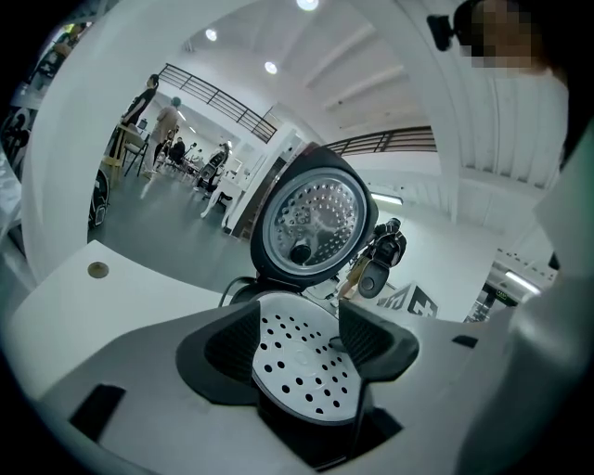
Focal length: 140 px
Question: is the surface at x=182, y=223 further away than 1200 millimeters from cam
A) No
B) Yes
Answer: B)

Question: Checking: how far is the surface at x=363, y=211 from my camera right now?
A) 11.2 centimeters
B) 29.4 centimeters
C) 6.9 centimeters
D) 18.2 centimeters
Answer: B)

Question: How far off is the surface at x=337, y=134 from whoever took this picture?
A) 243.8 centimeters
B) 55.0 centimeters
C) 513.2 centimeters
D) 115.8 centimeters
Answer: C)

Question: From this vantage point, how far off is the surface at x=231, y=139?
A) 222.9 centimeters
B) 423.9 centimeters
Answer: B)

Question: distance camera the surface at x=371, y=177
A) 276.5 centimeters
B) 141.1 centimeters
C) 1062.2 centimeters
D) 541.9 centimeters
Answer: A)

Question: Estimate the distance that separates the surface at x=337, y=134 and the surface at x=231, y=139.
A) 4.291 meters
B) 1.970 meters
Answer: A)

